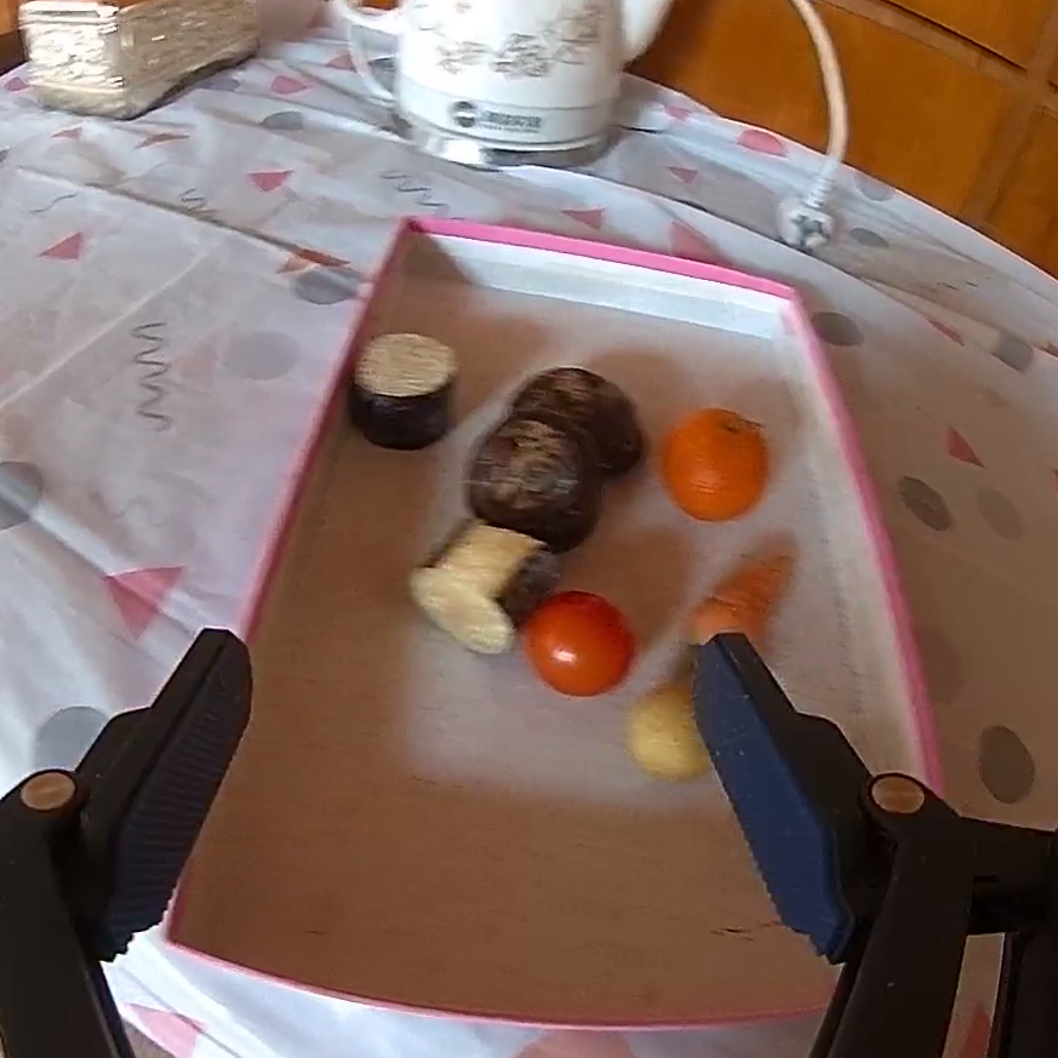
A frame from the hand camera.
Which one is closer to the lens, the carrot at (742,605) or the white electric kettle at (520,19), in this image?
Going with the carrot.
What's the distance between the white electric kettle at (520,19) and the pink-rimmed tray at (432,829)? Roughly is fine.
It's about 40 centimeters.
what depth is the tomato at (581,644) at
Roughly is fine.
About 19 centimeters from the camera.
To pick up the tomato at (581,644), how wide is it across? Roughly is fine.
3 centimeters wide.
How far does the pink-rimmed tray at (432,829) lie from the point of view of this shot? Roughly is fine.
Depth: 17 centimeters.
